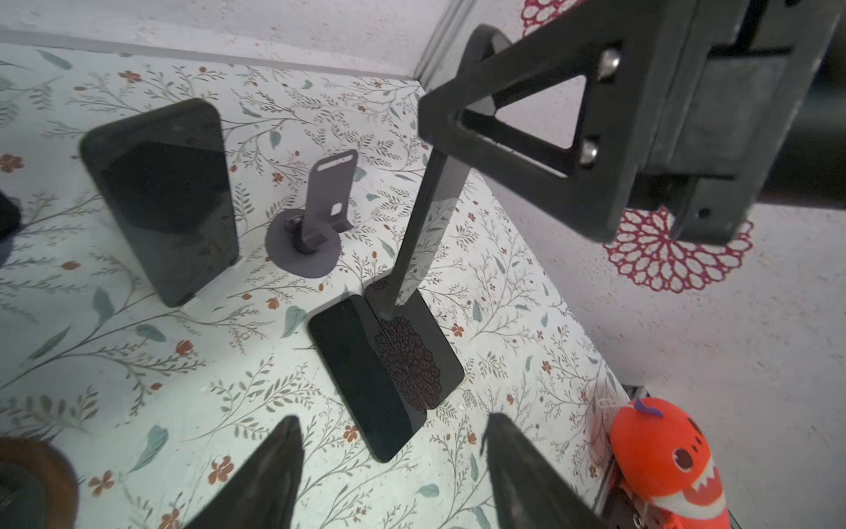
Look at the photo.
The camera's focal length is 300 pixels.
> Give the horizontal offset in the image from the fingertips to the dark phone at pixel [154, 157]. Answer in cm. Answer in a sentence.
The lateral move that lines the hand up with the dark phone at pixel [154, 157] is 13 centimetres left.
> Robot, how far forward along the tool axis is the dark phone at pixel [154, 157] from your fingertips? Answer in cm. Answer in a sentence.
Along the gripper's pointing direction, the dark phone at pixel [154, 157] lies ahead of the fingertips by 11 centimetres.
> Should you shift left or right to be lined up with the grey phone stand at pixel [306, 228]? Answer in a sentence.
To center on the grey phone stand at pixel [306, 228], the arm must translate left.
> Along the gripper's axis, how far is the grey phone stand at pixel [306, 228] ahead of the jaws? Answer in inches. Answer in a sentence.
Along where the gripper points, the separation between its tips and the grey phone stand at pixel [306, 228] is 8 inches.
